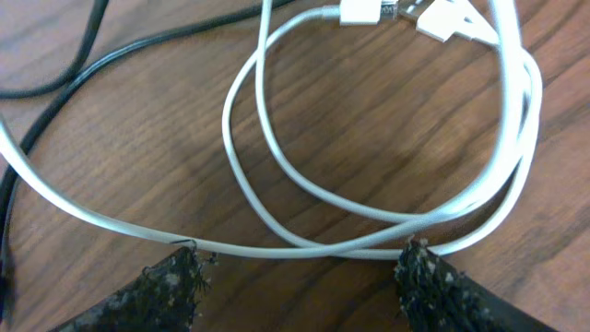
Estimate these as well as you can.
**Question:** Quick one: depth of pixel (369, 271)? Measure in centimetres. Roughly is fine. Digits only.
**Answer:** 10

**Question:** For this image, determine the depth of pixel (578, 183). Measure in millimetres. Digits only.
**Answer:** 97

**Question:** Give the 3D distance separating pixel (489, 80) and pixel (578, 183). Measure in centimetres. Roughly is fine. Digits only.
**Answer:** 5

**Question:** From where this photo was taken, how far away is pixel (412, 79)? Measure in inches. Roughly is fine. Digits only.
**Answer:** 5

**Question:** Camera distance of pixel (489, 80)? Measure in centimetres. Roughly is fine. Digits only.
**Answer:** 11

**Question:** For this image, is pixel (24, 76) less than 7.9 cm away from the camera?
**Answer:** No

